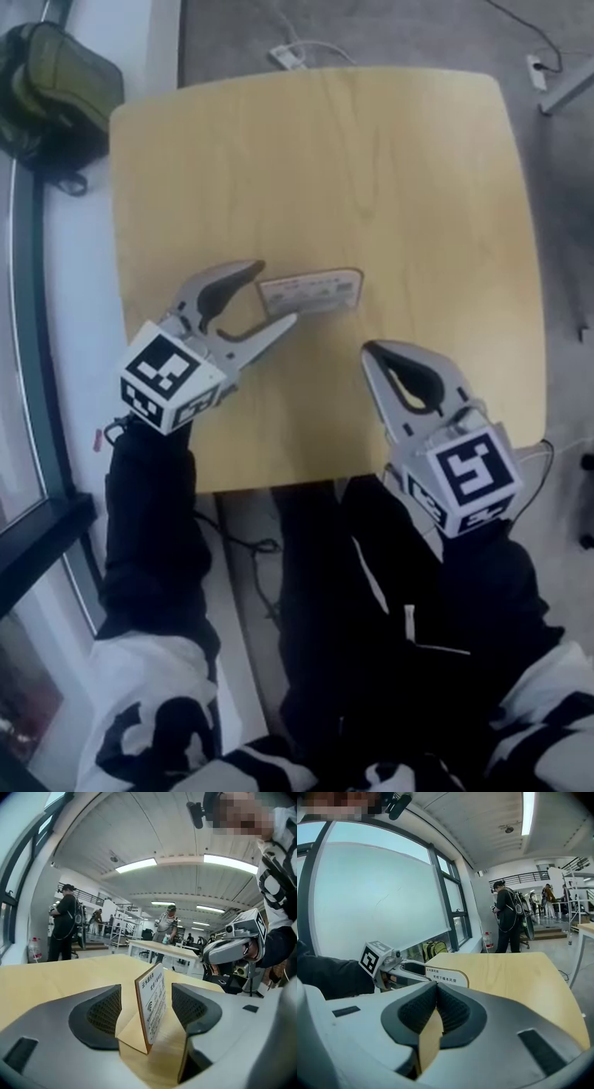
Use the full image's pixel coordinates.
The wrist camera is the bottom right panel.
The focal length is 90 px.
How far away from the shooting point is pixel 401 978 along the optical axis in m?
0.168

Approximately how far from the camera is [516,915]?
49.25 inches

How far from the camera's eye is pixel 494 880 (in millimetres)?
6035

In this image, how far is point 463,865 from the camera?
1874 mm

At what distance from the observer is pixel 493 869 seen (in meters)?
5.758

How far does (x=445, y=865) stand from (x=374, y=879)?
1846mm

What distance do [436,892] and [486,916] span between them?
129.2 centimetres

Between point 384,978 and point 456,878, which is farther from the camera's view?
point 456,878

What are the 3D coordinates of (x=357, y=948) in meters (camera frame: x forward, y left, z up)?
(0.496, 0.678, -0.065)

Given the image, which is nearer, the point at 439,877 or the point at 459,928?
the point at 439,877

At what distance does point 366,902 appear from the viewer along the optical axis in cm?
54.5

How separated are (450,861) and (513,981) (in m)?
2.815

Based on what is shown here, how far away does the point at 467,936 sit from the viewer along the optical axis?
91.50 inches

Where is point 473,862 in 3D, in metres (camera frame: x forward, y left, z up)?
(2.460, -1.036, 2.740)

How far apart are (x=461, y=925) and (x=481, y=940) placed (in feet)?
2.002

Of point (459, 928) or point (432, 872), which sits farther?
point (459, 928)

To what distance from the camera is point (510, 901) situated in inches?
48.35
